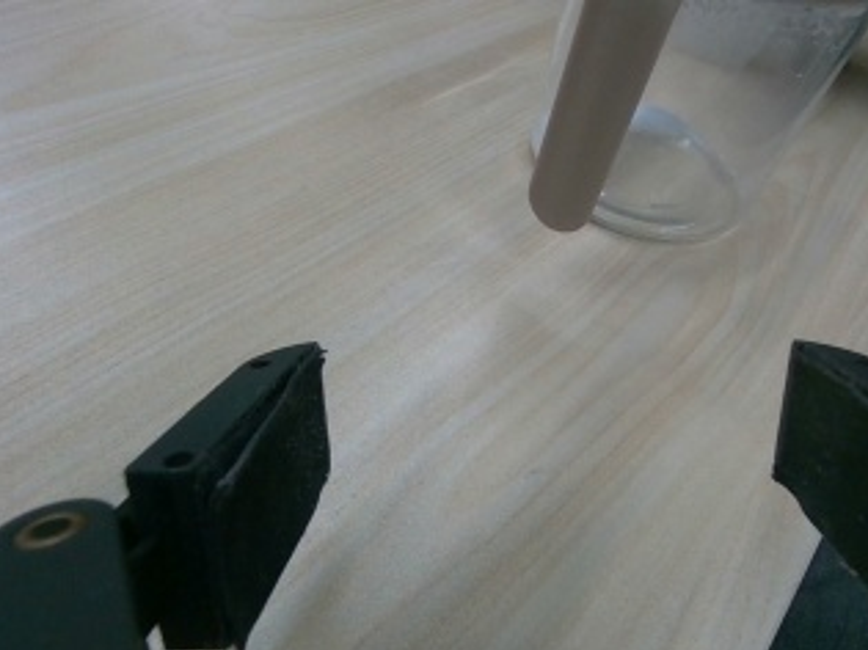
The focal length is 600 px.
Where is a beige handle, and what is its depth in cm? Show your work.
Pixel: (582, 152)
Edges: (556, 90), (630, 120)
Apparent span = sqrt((630 - 556)**2 + (120 - 90)**2) = 80 px
Physical span ~ 1.7 cm
Depth = focal length * physical span / apparent span = 600 * 1.7 / 80 = 12.8 cm
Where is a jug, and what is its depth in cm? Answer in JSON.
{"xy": [690, 78], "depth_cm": 14.6}
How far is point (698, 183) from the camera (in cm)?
17.1
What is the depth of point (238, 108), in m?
0.193
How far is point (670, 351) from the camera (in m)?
0.163
